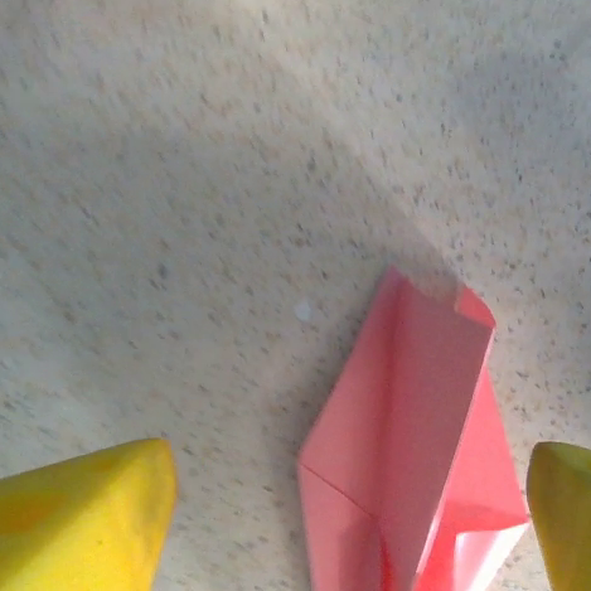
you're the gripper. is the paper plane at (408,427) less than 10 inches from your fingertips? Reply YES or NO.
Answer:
YES.
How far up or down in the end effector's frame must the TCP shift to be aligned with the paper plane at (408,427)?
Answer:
2.5 inches down.
